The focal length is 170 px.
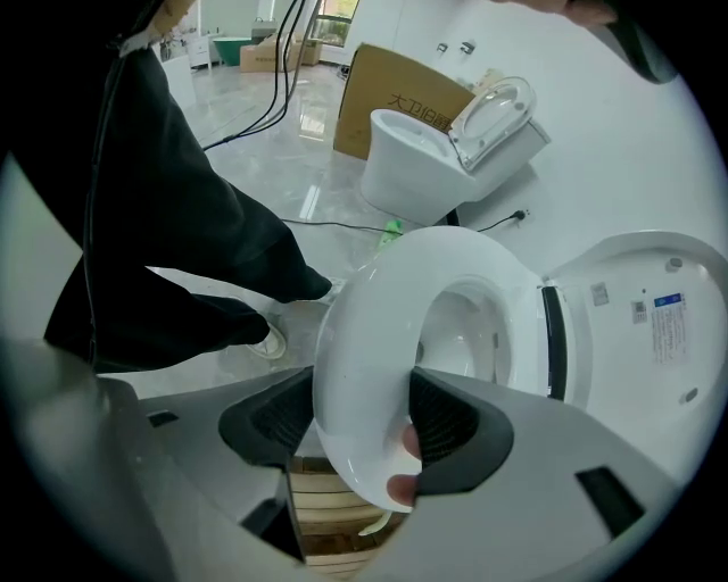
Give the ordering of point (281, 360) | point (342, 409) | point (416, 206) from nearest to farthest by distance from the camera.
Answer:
1. point (342, 409)
2. point (281, 360)
3. point (416, 206)

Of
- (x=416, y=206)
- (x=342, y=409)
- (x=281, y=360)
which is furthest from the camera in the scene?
(x=416, y=206)

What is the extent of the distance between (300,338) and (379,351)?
0.545 m

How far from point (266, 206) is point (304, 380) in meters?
0.826

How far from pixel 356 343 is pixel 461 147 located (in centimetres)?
88.3

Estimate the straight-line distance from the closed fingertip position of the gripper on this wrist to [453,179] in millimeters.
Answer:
770

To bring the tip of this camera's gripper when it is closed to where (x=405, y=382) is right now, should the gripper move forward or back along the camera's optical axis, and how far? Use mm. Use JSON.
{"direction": "back", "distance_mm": 23}

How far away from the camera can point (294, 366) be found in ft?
1.723

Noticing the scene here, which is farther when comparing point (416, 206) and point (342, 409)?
point (416, 206)

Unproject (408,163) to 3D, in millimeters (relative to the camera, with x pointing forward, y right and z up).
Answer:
(561, 174, 474)

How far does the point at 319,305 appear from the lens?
612 millimetres

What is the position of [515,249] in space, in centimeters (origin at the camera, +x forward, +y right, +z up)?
(54.4, 61.0, 15.0)

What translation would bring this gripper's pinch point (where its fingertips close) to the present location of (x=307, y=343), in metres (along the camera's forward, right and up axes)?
(0.454, -0.185, -0.144)

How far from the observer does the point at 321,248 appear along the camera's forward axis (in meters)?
0.696

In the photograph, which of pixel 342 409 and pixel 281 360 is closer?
pixel 342 409

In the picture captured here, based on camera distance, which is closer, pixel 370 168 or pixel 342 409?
pixel 342 409

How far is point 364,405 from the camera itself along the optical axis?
0.257 ft

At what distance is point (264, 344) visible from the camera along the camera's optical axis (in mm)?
491

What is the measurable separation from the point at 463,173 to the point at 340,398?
792 millimetres

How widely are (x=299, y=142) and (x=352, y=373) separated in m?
1.296

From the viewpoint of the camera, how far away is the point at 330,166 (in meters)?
0.861

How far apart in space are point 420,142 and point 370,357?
3.127 ft

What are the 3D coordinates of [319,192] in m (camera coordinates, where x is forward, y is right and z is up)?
(0.780, -0.221, 0.471)

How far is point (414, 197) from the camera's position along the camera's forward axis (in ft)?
2.390

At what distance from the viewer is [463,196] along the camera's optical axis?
2.117 feet

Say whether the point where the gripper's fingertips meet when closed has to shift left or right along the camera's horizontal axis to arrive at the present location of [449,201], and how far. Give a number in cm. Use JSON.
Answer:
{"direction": "right", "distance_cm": 40.8}

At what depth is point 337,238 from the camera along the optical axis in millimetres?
733
